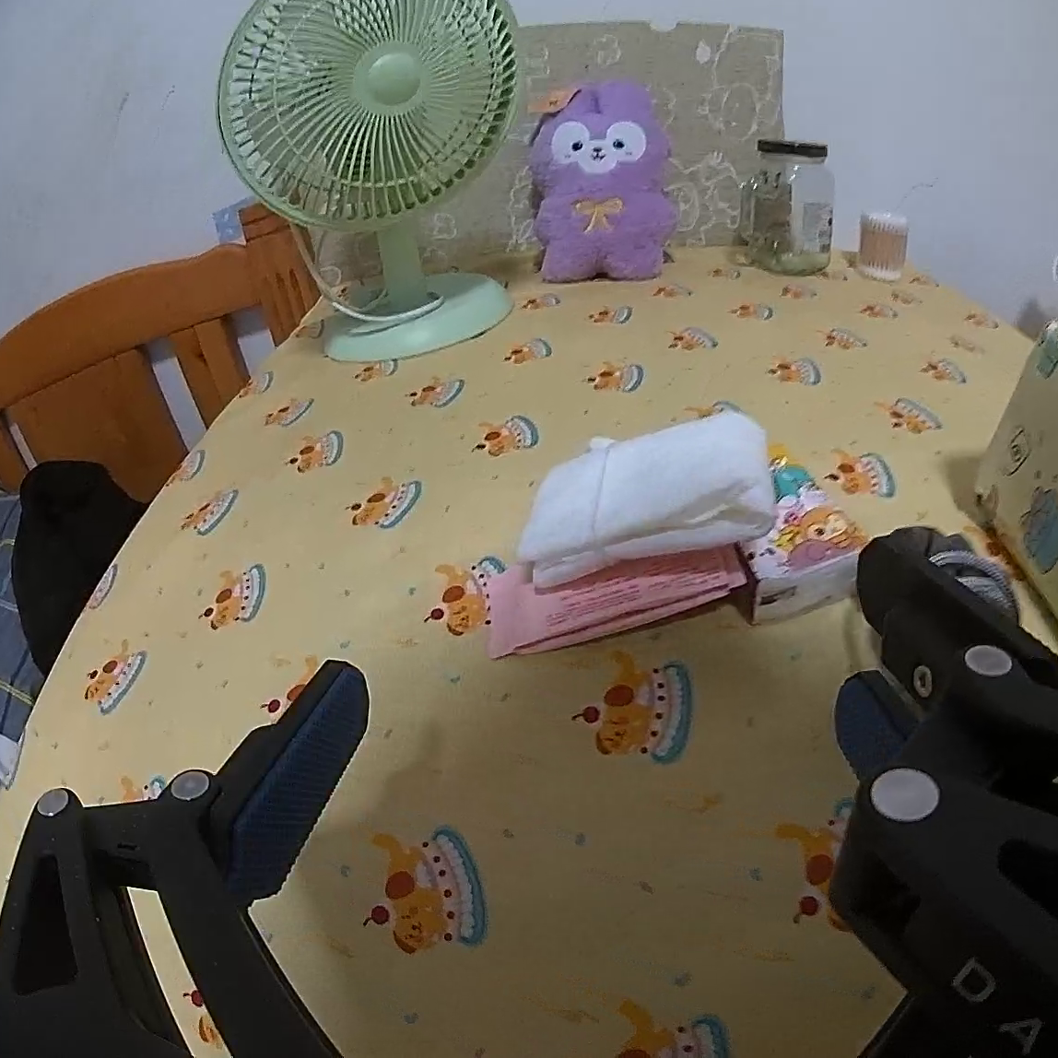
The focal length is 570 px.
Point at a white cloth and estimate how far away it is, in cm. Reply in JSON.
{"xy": [691, 486], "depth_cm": 17.3}
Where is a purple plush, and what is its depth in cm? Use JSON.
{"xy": [599, 157], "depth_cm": 46.7}
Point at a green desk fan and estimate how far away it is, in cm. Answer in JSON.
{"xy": [369, 87], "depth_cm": 25.6}
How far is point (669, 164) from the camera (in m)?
0.555
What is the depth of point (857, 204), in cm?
58.5
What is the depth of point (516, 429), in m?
0.314
